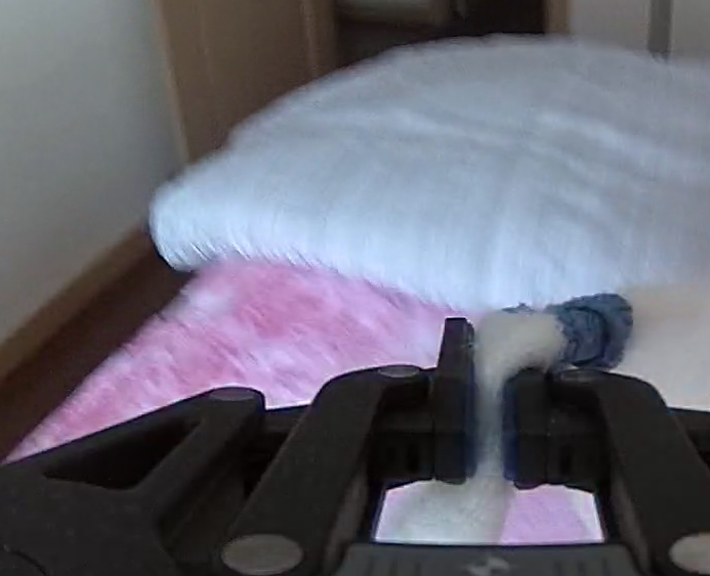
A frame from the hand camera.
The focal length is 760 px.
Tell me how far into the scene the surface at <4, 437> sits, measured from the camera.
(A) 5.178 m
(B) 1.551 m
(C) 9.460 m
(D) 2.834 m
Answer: B
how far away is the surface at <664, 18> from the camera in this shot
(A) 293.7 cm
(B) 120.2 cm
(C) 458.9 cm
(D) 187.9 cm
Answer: D
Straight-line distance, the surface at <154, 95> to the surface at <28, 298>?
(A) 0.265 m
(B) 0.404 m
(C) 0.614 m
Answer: C
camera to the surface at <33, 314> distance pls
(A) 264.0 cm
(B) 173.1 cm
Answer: B
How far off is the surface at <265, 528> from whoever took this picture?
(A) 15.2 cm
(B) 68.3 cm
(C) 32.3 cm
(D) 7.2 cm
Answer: D
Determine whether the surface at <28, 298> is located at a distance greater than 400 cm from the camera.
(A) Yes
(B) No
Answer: B
